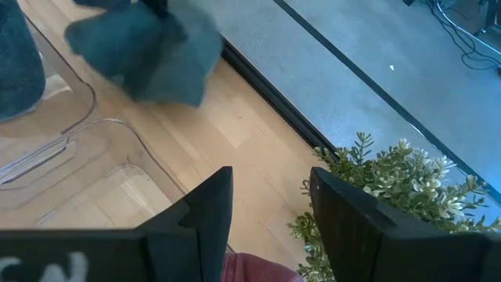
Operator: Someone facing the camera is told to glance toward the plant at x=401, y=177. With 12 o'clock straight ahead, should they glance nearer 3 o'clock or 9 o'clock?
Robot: 9 o'clock
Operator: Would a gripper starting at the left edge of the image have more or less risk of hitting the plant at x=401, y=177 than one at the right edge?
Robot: less
